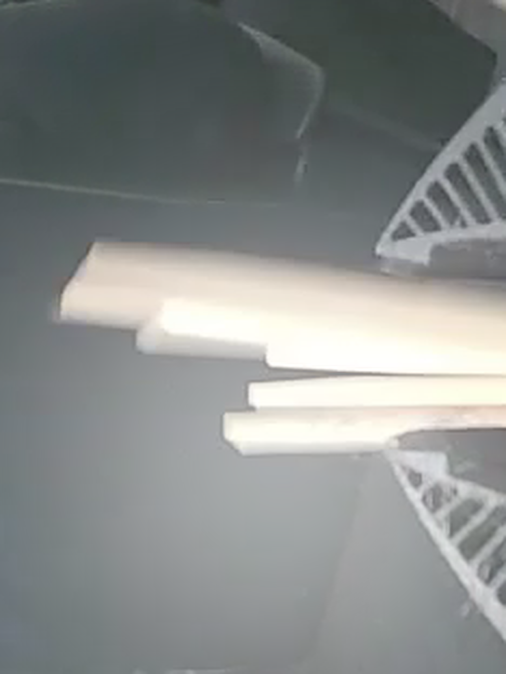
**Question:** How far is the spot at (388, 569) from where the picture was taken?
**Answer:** roughly 44.6 cm

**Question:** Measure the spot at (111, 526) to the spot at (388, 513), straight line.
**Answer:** roughly 21.0 cm

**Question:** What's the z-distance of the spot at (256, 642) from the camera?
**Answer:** roughly 73.3 cm

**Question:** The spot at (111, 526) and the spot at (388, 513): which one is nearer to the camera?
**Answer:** the spot at (388, 513)

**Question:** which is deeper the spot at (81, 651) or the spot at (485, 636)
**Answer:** the spot at (81, 651)

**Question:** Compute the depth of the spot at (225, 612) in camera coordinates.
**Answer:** roughly 69.4 cm

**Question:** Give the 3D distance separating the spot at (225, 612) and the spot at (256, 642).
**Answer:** roughly 5.6 cm

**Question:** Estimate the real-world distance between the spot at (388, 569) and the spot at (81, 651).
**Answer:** roughly 26.1 cm

